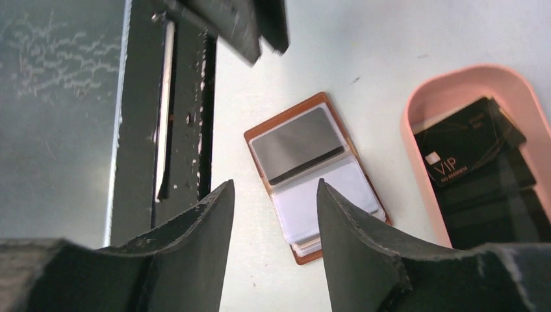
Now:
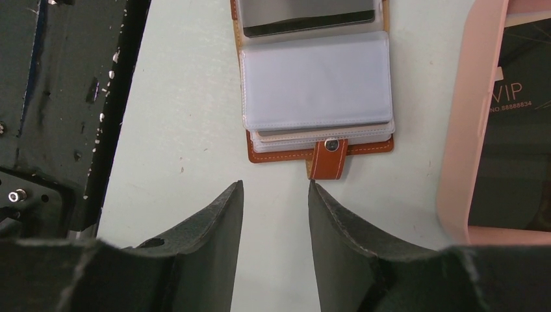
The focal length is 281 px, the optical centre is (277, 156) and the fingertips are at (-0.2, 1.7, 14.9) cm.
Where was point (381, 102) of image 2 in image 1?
[368, 200]
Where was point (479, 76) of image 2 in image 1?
[418, 165]
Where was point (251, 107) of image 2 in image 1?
[288, 228]
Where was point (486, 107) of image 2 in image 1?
[428, 183]
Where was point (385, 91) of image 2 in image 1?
[367, 193]
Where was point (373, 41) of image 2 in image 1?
[348, 163]
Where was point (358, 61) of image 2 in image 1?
[343, 179]
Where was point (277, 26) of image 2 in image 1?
[288, 173]
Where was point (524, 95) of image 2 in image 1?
[459, 164]
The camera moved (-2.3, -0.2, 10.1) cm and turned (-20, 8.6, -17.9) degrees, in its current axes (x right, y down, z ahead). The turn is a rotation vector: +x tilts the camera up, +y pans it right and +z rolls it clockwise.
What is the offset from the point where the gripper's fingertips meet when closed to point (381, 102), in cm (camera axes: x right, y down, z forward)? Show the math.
In image 1: (368, 200)
Lens distortion: small
Corrected for the turn = (368, 200) rotated by (20, -8.6, 17.9) degrees = (321, 121)
Parallax in x = 321 - 381 = -60 px
Pixels from centre = 321 - 277 = 44 px
Depth = (focal length * move right - pixels from centre * move ahead) / parallax = (281 * (-2.3) - 44 * 10.1) / (-60) = (-646.3 - 444.4) / (-60) = -1090.7 / (-60) = 18.2 cm
Right of the camera = (x - centre x) * depth / focal length = (381 - 277) * 18.2 / 281 = 6.7 cm
Down from the camera = (y - centre y) * depth / focal length = (102 - 156) * 18.2 / 281 = -3.5 cm
Offset = (right, down, depth) - fingertips = (6.7, -3.5, 18.2) - (-0.2, 1.7, 14.9) = (6.9, -5.2, 3.3) cm
If I closed now, would that point be between the fingertips? no
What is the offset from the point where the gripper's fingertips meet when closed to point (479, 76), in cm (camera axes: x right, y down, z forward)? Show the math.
In image 1: (418, 165)
Lens distortion: small
Corrected for the turn = (418, 165) rotated by (20, -8.6, 17.9) degrees = (377, 104)
Parallax in x = 377 - 479 = -102 px
Pixels from centre = 377 - 277 = 100 px
Depth = (focal length * move right - pixels from centre * move ahead) / parallax = (281 * (-2.3) - 100 * 10.1) / (-102) = (-646.3 - 1010) / (-102) = -1656.3 / (-102) = 16.2 cm
Right of the camera: about 11.8 cm
Down from the camera: about -4.7 cm
Offset = (right, down, depth) - fingertips = (11.8, -4.7, 16.2) - (-0.2, 1.7, 14.9) = (12.0, -6.4, 1.3) cm
If I closed now, would that point be between the fingertips? no
